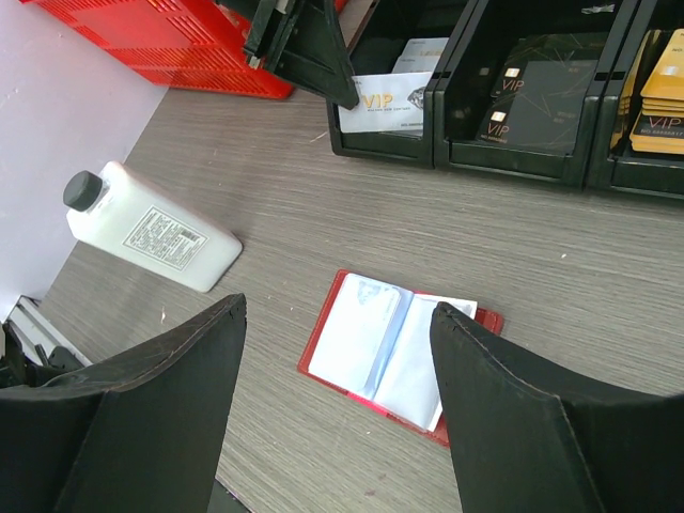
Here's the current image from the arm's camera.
Question: To reach the white bottle, which vertical direction in the picture must the pale credit card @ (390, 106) travel?
Answer: down

Question: State whether the white bottle appears to the right or left of the fingertips in the image.
Answer: left

Question: Would the gripper fingertips overshoot the white bottle given a forward move of 26 cm? True or false?
Answer: true

Question: For the white bottle, the stationary target, which direction must the pale credit card be moved horizontally in the image?
Answer: left

Question: Would a 14 cm advance along the gripper axis move the fingertips beyond the level of the pale credit card? True or false?
Answer: false

